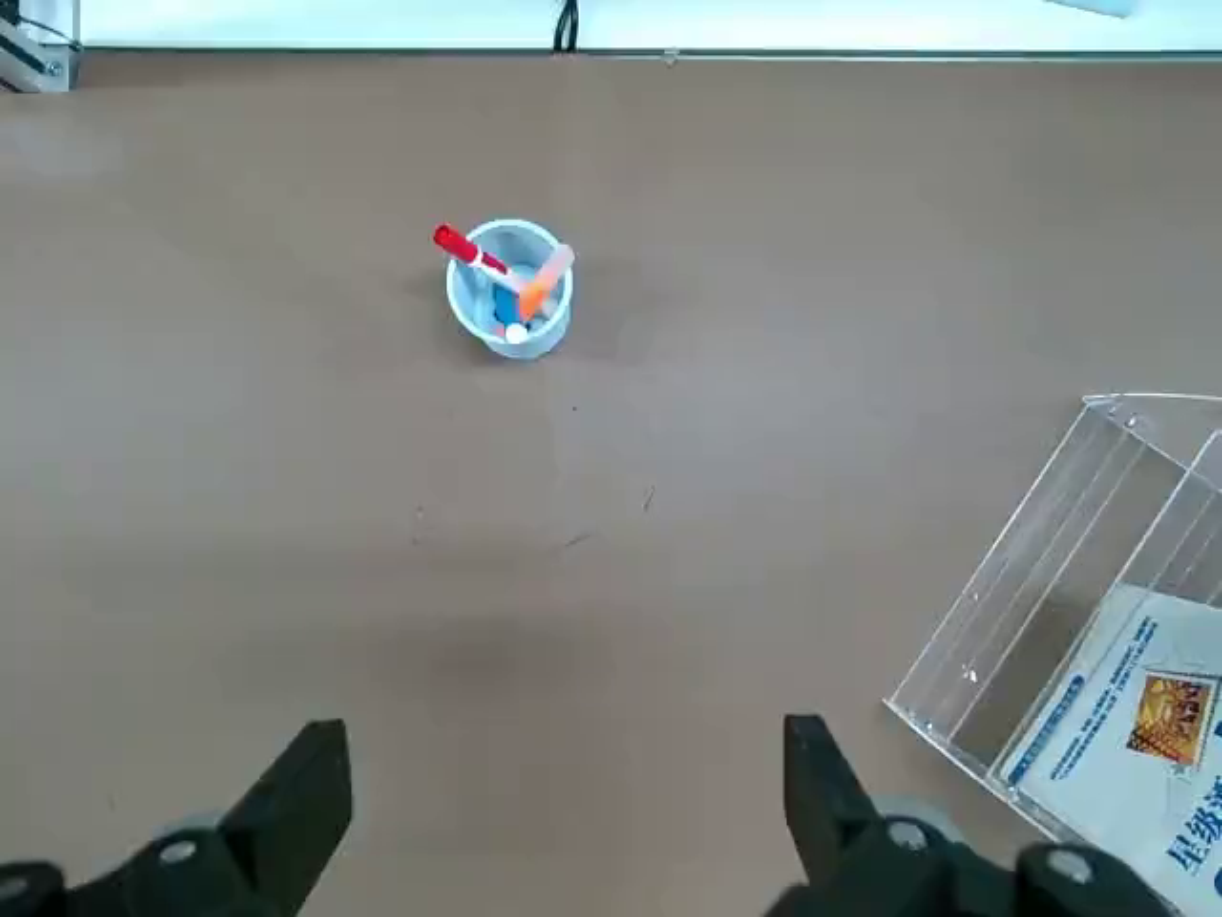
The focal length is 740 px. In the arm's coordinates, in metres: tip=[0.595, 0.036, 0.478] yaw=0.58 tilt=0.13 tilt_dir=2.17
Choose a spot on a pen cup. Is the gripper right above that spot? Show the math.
Pen cup: at (508, 285)
Going straight down, the gripper lands at: (608, 536)
Error right in the image ≈ -0.071 m
Error up in the image ≈ 0.195 m
Image right, in the arm's axes = (cos(yaw), sin(yaw)) = (cos(0.58), sin(0.58)) = (0.836, 0.548)
Image up, in the arm's axes = (-sin(yaw), cos(yaw)) = (-0.548, 0.836)
Move = error right * image right + error up * image up = -0.071 * (0.836, 0.548) + 0.195 * (-0.548, 0.836) = (-0.166, 0.124) m
New position = tip + move = (0.595, 0.036) + (-0.166, 0.124) = (0.429, 0.160) m
Length of the move = sqrt((-0.166)^2 + 0.124^2) = 0.207 m
Lined up (within 0.02 m)? 0.207 >= 0.02, so no
